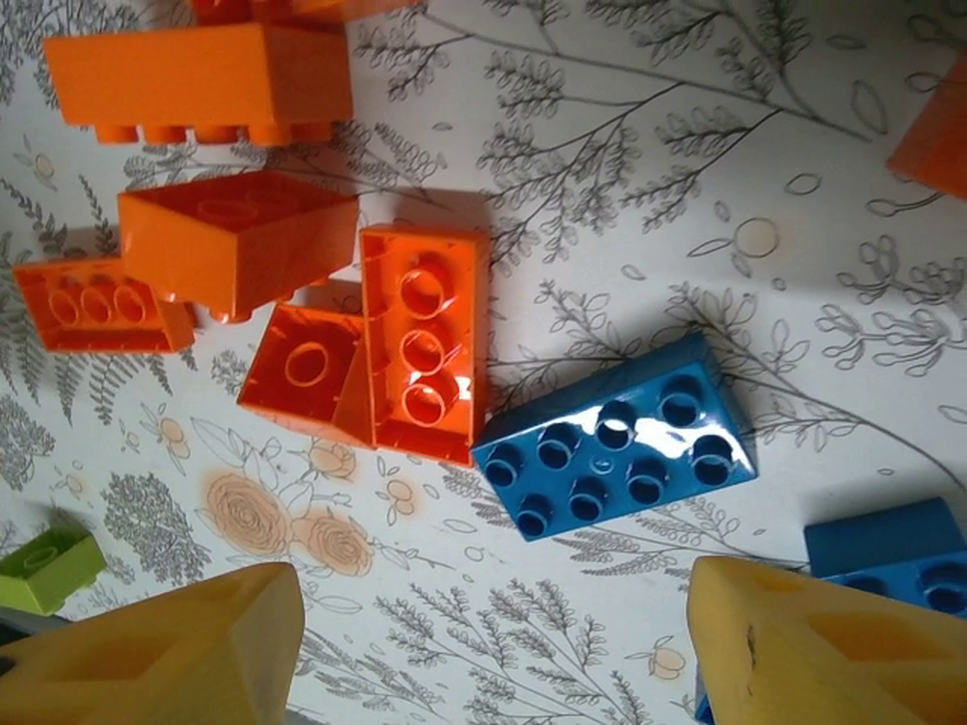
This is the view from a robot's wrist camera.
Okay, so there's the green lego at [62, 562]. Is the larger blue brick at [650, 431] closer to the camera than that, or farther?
closer
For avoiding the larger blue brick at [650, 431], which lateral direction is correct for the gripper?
left
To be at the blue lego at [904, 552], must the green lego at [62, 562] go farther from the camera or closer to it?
closer
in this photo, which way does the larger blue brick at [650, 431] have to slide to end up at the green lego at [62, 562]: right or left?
left
